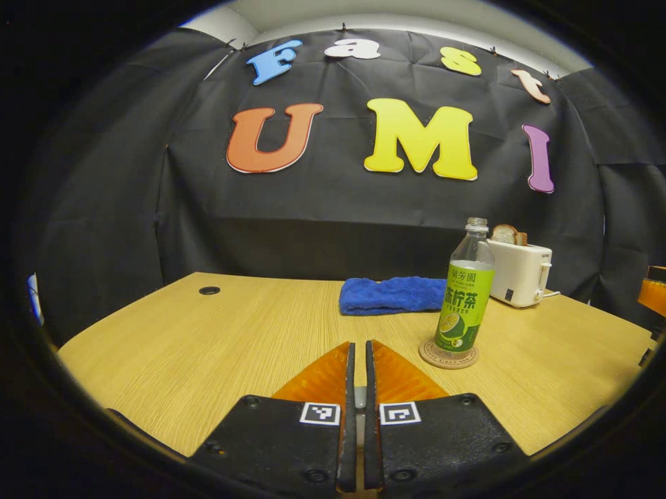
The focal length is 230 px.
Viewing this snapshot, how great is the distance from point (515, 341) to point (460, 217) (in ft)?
1.336

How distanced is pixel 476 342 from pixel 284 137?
2.408 ft

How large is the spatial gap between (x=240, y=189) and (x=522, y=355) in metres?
0.763

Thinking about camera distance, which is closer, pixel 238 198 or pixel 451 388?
pixel 451 388

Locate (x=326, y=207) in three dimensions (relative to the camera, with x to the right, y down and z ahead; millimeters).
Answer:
(-19, -124, 565)

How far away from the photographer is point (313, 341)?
285 millimetres

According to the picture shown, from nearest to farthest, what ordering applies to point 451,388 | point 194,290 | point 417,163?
point 451,388
point 194,290
point 417,163

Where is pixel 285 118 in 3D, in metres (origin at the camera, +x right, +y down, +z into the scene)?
(-0.166, -0.474, 0.577)

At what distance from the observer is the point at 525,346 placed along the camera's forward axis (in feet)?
0.687

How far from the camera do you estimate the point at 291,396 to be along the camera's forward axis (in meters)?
0.077

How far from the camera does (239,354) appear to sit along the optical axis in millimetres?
235

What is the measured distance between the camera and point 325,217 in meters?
0.566

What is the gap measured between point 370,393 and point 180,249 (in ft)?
2.502

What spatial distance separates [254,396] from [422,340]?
0.924 ft

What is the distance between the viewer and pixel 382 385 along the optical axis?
0.085 metres

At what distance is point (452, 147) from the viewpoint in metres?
0.516

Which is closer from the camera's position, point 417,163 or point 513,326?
point 513,326

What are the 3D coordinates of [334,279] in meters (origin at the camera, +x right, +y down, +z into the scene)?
(0.004, 0.092, 0.586)

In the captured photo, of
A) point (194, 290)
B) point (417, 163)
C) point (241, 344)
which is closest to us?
point (241, 344)

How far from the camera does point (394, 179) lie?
0.546 metres

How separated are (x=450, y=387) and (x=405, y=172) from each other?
0.559 metres

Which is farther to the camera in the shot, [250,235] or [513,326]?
[250,235]

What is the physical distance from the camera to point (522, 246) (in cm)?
35.1
